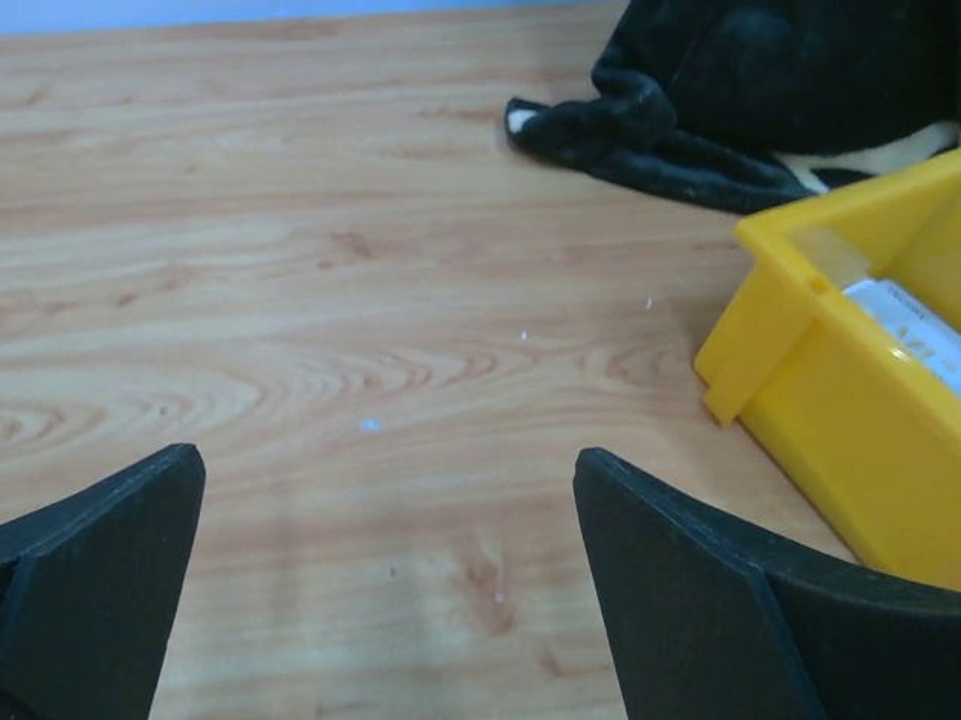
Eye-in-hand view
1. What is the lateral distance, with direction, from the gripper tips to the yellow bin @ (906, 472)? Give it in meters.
Best guess: 0.157 meters to the right.
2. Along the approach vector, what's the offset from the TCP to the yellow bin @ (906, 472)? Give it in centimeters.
Roughly 2.4 centimeters ahead of the tips.
